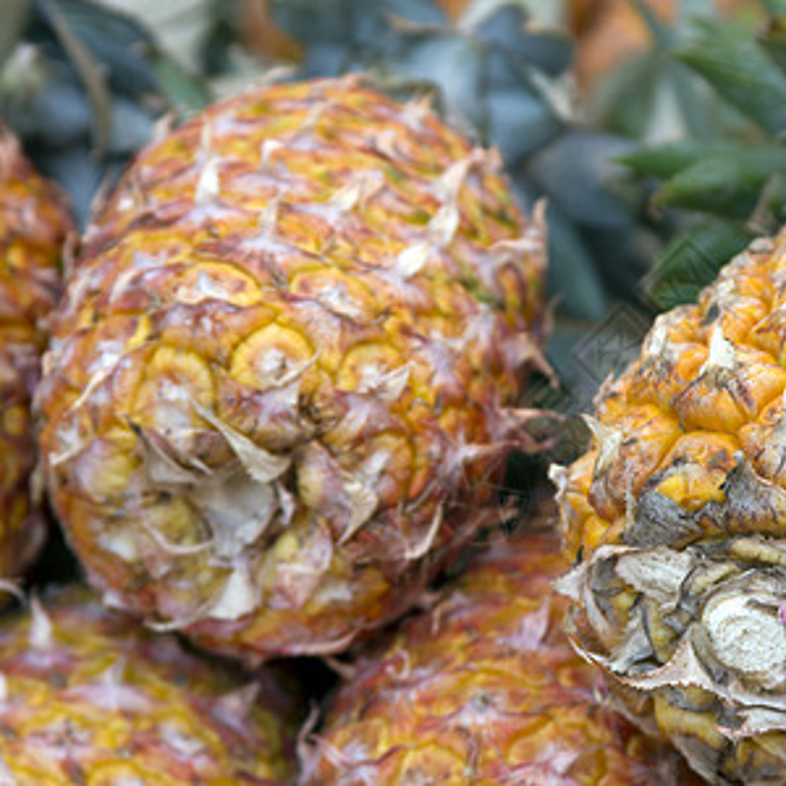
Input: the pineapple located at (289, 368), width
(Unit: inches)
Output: Roughly 3.9 inches
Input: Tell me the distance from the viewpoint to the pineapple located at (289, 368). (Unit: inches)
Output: Roughly 15.0 inches
